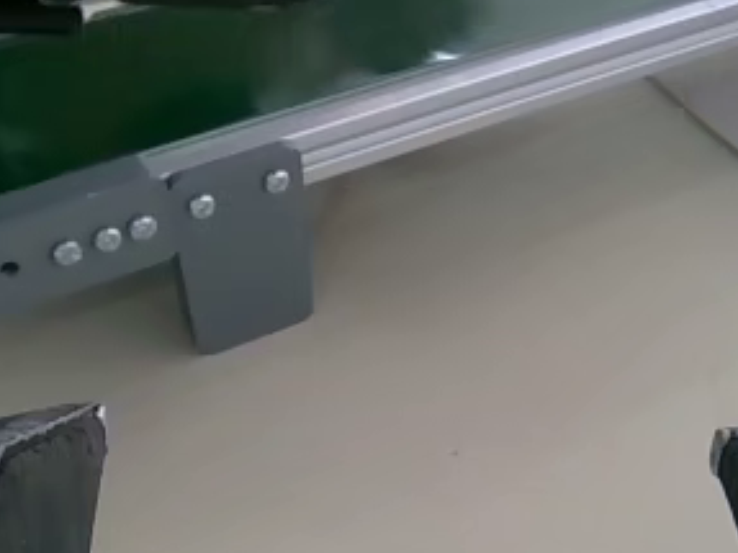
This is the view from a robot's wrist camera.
Prompt: Work out how far the surface at column 201, row 214 is from the surface at column 253, row 330.
Response: They're about 5 cm apart.

Prompt: Please report the distance between the lens and the surface at column 502, row 78.
Response: Maybe 32 cm.

Prompt: From this vantage point, how far off is the surface at column 266, row 173?
Response: The depth is 29 cm.

Prompt: Which has the lower depth value, the surface at column 201, row 214 or the surface at column 675, row 24?
Response: That would be the surface at column 201, row 214.

Prompt: How far back from the lens is the surface at column 356, row 150?
Response: Maybe 31 cm.

Prompt: Tell me the distance from the camera to the surface at column 366, row 160.
Response: The surface at column 366, row 160 sits about 31 cm away.

